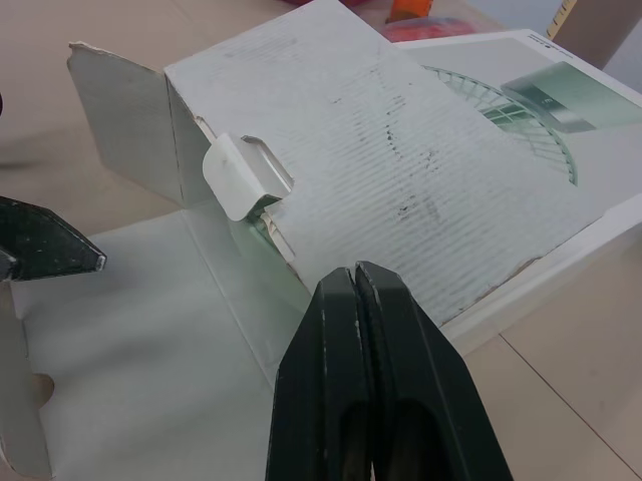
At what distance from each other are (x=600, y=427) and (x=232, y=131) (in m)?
0.214

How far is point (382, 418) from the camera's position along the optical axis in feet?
0.203

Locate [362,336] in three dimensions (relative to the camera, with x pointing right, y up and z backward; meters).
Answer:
(0.007, -0.017, -0.071)

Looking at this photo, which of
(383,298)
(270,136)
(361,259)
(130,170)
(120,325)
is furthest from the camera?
(130,170)

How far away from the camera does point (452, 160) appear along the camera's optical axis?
5.44 inches

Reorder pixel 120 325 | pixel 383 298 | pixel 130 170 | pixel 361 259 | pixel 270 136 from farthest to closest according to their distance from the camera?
pixel 130 170
pixel 120 325
pixel 270 136
pixel 361 259
pixel 383 298

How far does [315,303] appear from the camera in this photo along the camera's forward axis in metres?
0.080

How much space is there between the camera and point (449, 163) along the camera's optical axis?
137mm

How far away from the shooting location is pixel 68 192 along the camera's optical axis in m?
0.218

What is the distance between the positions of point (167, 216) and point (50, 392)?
101 millimetres

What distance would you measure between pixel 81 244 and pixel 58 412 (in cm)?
6.9

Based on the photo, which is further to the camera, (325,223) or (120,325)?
(120,325)

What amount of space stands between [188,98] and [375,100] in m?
0.072

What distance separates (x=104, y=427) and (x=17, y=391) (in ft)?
0.116

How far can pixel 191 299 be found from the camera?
0.622 ft

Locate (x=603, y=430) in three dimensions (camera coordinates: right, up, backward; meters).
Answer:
(0.134, -0.090, -0.185)

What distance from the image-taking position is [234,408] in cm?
16.2

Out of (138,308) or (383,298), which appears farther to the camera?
(138,308)

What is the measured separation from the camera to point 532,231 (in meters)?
0.124

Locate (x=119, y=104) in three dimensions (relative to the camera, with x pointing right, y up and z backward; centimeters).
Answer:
(-9.9, 6.7, -18.9)

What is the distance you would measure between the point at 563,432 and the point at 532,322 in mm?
58

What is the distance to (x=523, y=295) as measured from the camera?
0.113 m

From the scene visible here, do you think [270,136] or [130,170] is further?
[130,170]
